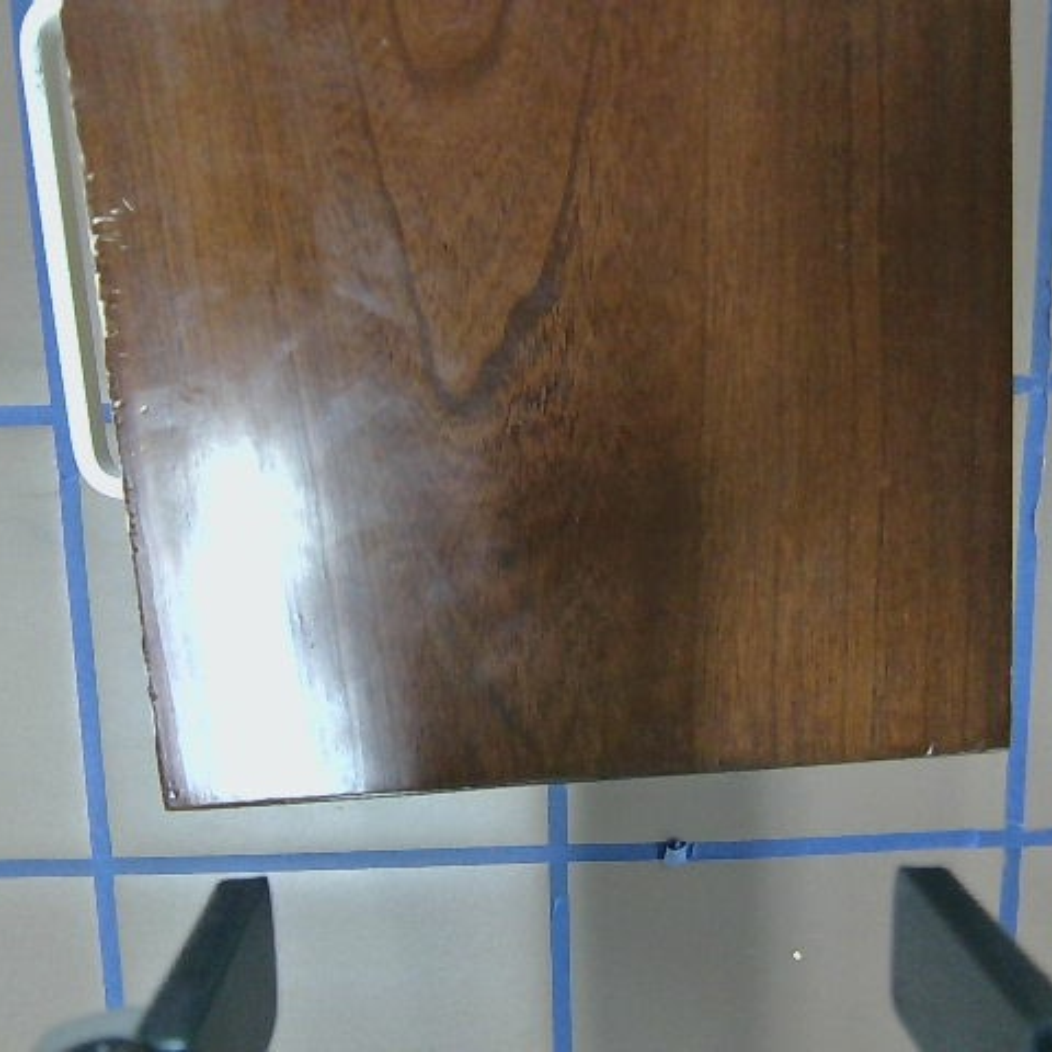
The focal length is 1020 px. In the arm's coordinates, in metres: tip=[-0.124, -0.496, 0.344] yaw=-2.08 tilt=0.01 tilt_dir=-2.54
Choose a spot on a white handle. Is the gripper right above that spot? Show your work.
White handle: pixel (60, 180)
Where the gripper would land: (537, 665)
Error right in the picture ≈ -0.155 m
Error up in the picture ≈ 0.155 m
Picture right, in the arm's axes = (cos(yaw), sin(yaw)) = (cos(-2.08), sin(-2.08)) = (-0.487, -0.873)
Picture up, in the arm's axes = (-sin(yaw), cos(yaw)) = (0.873, -0.487)
Move = error right × picture right + error up × picture up = -0.155 × (-0.487, -0.873) + 0.155 × (0.873, -0.487) = (0.211, 0.060) m
New position = tip + move = (-0.124, -0.496) + (0.211, 0.060) = (0.087, -0.436) m
Distance to move = √(0.211² + 0.060²) = 0.219 m
Lined up (within 0.02 m)? 0.219 ≥ 0.02, so no
